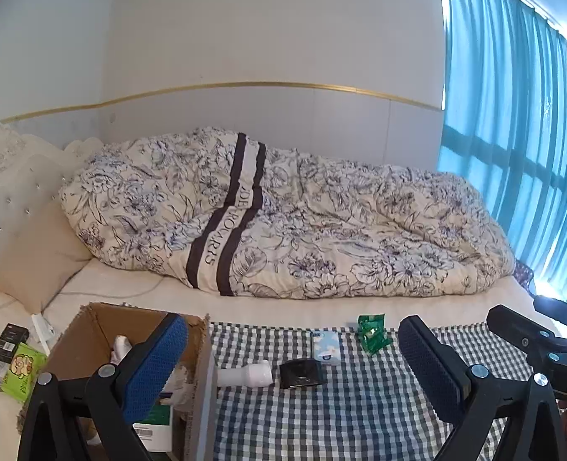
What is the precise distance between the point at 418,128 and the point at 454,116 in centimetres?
29.8

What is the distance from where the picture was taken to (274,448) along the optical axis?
0.272 meters

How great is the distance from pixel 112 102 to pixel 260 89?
0.945m

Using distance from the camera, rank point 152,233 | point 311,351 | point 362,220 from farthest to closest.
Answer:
point 362,220
point 152,233
point 311,351

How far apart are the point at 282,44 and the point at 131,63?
2.955 feet

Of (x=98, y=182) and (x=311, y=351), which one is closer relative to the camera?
(x=311, y=351)

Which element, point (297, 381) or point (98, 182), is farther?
point (98, 182)

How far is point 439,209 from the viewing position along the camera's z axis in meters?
0.760

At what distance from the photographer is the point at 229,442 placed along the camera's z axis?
0.277m

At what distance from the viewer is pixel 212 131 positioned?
923 mm

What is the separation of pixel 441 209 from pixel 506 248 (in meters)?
0.269

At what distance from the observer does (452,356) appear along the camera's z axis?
0.222 feet

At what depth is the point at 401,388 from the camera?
36.2 centimetres

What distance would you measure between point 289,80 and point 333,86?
8.49 inches

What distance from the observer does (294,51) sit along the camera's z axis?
3.486 ft

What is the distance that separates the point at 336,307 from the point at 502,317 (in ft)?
1.611

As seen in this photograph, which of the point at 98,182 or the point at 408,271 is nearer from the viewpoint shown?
the point at 408,271

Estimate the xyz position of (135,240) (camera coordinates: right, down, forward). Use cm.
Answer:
(-43.2, 2.4, 66.1)

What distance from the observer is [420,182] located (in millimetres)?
843

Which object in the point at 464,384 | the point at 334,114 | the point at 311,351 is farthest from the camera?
the point at 334,114

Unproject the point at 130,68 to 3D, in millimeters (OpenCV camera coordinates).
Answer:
(-914, -978, 1110)

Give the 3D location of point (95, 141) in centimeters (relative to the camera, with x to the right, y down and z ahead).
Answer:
(-113.2, -54.6, 117.8)

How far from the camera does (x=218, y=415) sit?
321 millimetres
